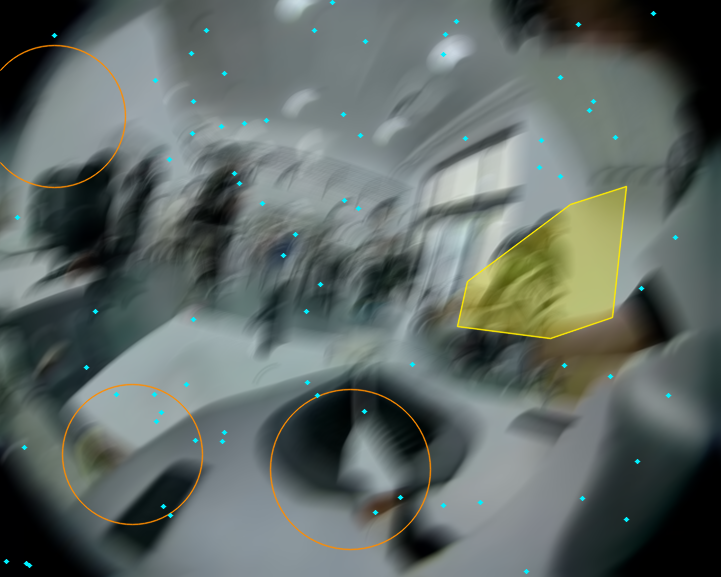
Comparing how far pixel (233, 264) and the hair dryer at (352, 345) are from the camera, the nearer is the hair dryer at (352, 345).
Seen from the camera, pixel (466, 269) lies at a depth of 3.1 metres.
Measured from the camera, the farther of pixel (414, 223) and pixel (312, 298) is pixel (414, 223).
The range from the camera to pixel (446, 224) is 3.9 metres.
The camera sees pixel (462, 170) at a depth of 3.6 metres.
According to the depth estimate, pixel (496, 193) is 2.6 metres from the camera.
